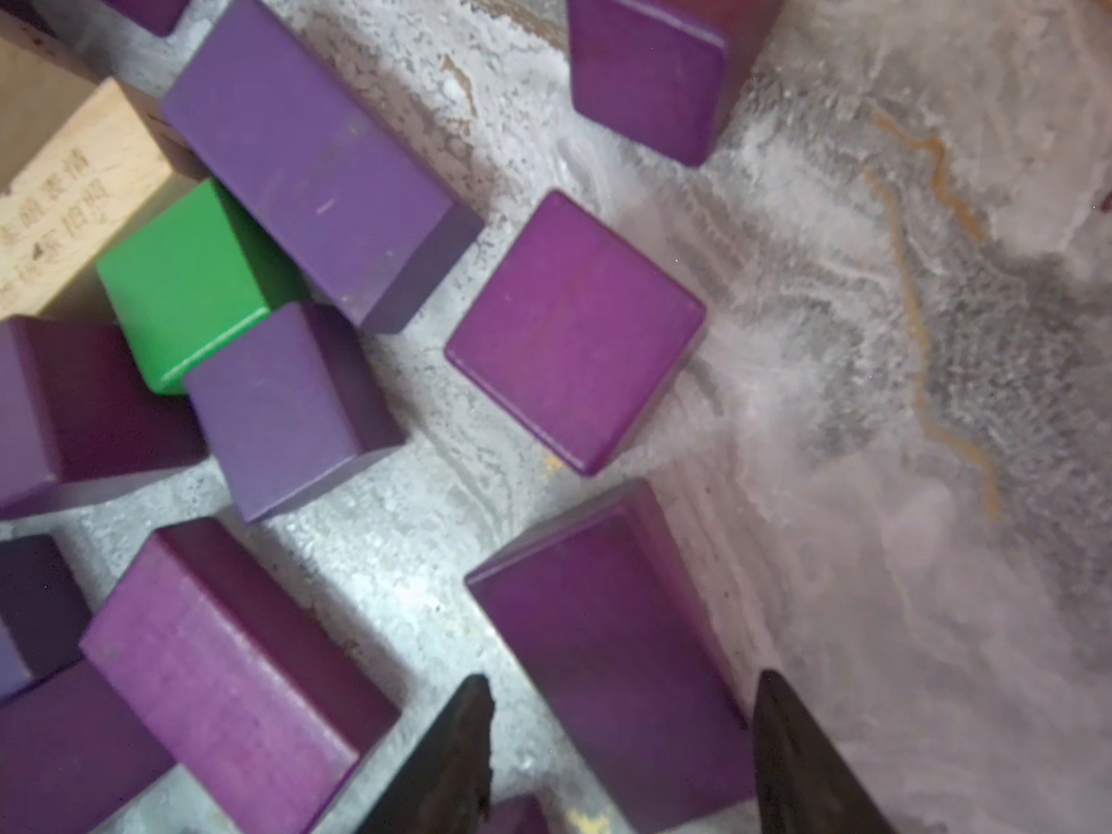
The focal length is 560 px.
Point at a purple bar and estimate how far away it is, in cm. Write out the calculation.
Location: (589, 599)
Endpoints: (550, 707), (710, 629)
Size in the image = sqrt((710 - 550)^2 + (707 - 629)^2) = 178 px
True size ≈ 2.9 cm
Depth = focal length * true size / size in the image = 560 * 2.9 / 178 = 9.1 cm
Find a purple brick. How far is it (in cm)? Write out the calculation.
Location: (220, 661)
Endpoints: (128, 569), (338, 790)
Size in the image = sqrt((338 - 128)^2 + (790 - 569)^2) = 305 px
True size ≈ 5.8 cm
Depth = focal length * true size / size in the image = 560 * 5.8 / 305 = 10.6 cm
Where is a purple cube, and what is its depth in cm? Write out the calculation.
Location: (352, 203)
Endpoints: (197, 52), (434, 288)
Size in the image = sqrt((434 - 197)^2 + (288 - 52)^2) = 334 px
True size ≈ 6.2 cm
Depth = focal length * true size / size in the image = 560 * 6.2 / 334 = 10.4 cm
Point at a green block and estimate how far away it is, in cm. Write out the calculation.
Location: (197, 276)
Endpoints: (144, 226), (233, 339)
Size in the image = sqrt((233 - 144)^2 + (339 - 226)^2) = 144 px
True size ≈ 2.9 cm
Depth = focal length * true size / size in the image = 560 * 2.9 / 144 = 11.3 cm
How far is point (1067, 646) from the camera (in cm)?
9.7
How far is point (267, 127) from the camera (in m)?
0.11
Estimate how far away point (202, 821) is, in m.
0.12
